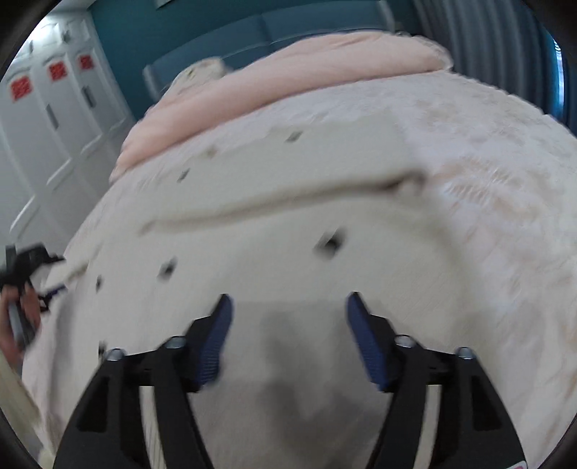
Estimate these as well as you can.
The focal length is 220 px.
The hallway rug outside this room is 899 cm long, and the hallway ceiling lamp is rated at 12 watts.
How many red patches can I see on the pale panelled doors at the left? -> Three red patches
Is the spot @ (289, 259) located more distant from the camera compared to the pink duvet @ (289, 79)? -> No
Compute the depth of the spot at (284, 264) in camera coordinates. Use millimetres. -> 167 millimetres
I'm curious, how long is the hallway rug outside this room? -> The hallway rug is 899 cm long.
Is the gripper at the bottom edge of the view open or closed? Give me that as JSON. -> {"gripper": "open"}
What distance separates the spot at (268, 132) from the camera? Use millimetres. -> 428 millimetres
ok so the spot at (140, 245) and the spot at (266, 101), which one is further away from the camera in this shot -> The spot at (266, 101)
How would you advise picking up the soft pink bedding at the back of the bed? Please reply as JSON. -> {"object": "pink bedding", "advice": "pinch a thick fold of the fabric firmly, then lift slowly so it doesn't slip or drag"}
